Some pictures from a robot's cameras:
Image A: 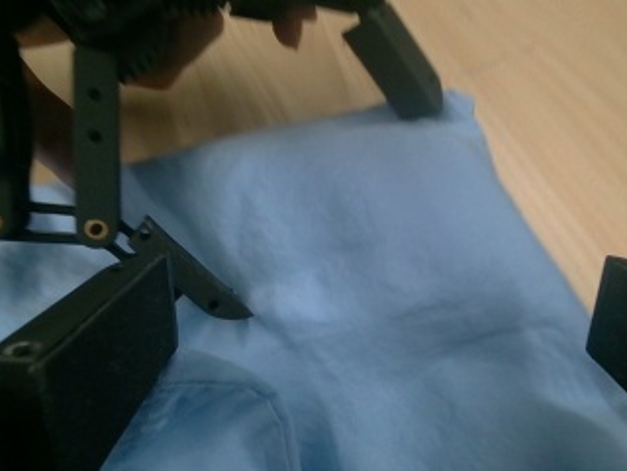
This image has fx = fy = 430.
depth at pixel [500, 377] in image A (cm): 11.0
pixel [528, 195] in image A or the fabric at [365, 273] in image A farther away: pixel [528, 195] in image A
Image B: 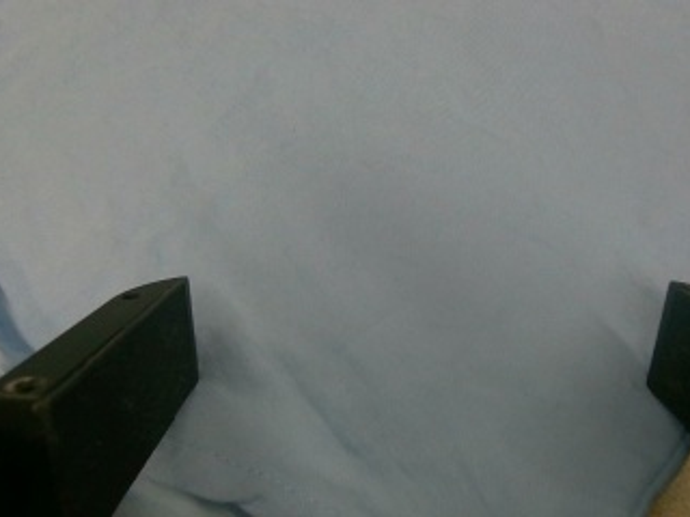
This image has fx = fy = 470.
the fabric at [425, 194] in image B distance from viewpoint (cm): 13.7
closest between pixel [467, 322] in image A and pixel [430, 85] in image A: pixel [467, 322] in image A
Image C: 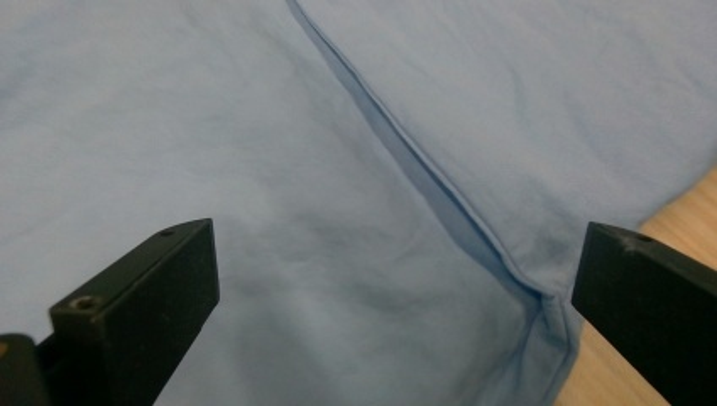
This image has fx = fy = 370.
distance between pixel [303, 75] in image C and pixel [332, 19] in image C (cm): 2.6
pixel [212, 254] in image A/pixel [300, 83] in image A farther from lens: pixel [300, 83] in image A
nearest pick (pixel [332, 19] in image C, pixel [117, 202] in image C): pixel [117, 202] in image C
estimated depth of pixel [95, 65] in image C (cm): 12.2
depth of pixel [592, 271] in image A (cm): 15.8
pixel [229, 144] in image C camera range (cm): 11.7
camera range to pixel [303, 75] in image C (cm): 12.6
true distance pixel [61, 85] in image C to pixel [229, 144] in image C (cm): 5.9
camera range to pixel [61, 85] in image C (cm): 11.9
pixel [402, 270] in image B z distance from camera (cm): 12.5
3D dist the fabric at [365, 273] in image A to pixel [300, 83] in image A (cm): 13.3
